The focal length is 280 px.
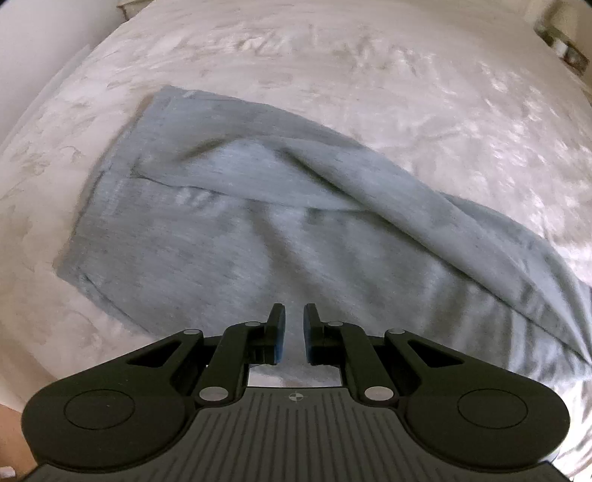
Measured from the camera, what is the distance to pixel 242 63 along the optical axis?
418 millimetres

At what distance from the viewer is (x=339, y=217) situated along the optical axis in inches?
11.93

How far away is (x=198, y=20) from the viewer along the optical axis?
507mm

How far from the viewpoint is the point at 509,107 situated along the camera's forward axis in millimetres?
409

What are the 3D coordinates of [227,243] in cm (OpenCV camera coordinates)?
(-7.3, 0.3, 28.9)

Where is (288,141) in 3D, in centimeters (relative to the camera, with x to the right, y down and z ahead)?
(-0.9, -12.0, 31.9)

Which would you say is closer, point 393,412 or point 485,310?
point 393,412

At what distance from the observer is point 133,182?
311 mm

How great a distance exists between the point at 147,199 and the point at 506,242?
0.474m

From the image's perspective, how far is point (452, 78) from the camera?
1.400 ft

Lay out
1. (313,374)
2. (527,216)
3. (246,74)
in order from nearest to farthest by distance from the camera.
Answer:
(313,374), (527,216), (246,74)

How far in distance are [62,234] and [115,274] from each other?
138 mm

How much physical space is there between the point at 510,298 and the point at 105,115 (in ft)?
2.290

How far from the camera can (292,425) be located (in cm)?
4.9

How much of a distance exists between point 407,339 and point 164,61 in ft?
2.021

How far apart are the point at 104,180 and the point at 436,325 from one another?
0.457m

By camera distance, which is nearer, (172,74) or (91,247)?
(91,247)

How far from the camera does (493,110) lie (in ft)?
1.305

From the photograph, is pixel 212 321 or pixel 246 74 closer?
pixel 212 321

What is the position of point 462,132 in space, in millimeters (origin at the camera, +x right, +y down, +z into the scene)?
(269, -178, 365)

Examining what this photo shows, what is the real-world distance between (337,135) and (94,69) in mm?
637

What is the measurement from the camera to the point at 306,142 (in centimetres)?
32.2

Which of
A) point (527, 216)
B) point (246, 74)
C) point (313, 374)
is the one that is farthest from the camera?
point (246, 74)
